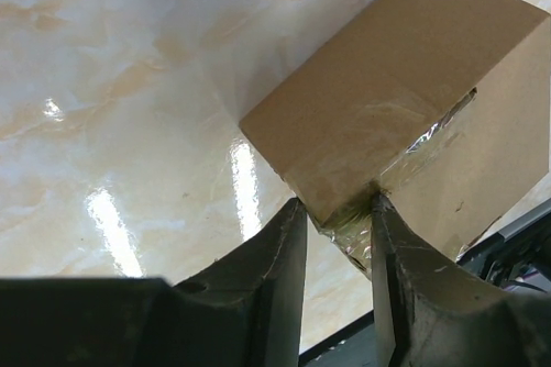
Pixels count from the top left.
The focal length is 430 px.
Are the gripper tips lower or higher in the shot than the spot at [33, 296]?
Higher.
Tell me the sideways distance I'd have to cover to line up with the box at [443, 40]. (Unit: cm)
Right by 3.7 cm.
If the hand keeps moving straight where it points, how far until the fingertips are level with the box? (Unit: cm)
4.3 cm.
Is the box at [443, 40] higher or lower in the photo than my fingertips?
Higher.
